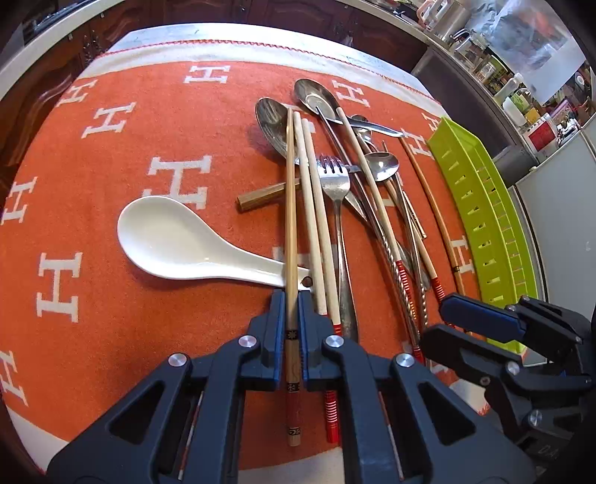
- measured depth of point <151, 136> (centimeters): 14.7
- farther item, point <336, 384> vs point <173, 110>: point <173, 110>
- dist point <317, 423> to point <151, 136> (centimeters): 23.8
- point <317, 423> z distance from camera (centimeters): 10.5
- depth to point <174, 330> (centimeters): 10.7
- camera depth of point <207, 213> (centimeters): 13.8
